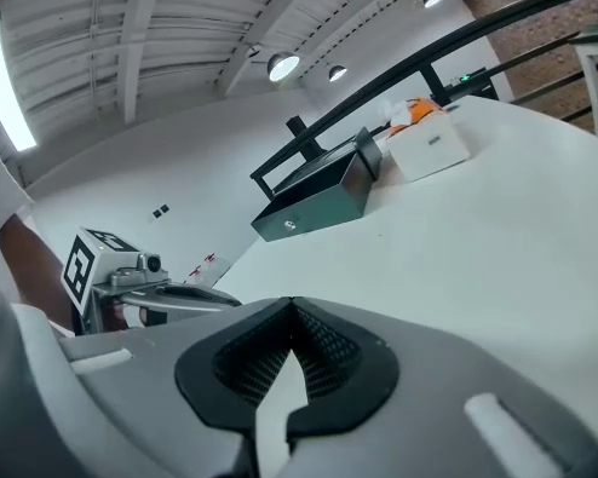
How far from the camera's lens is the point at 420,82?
2966mm

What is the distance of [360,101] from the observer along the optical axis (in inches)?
31.12

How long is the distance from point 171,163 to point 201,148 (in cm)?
58.4

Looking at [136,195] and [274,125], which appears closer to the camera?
[136,195]

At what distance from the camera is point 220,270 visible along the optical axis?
2.453m

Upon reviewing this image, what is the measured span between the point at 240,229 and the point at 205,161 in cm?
125.1

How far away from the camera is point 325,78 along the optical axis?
3928 mm

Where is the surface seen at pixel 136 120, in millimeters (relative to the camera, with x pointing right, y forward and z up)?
(-2509, 1821, 1726)

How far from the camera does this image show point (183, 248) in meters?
2.239

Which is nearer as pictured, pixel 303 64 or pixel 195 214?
pixel 195 214

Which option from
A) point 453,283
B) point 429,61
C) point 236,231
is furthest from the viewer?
point 236,231

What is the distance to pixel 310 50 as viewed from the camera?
281.9 centimetres

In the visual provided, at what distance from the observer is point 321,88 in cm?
417.5

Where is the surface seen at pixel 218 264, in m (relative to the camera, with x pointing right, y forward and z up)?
(-1.139, 2.488, -0.385)

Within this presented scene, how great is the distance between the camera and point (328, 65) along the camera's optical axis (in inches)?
143.76

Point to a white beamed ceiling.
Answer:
[142,12]

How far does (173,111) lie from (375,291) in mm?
3662

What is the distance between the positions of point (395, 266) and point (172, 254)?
2.642 m
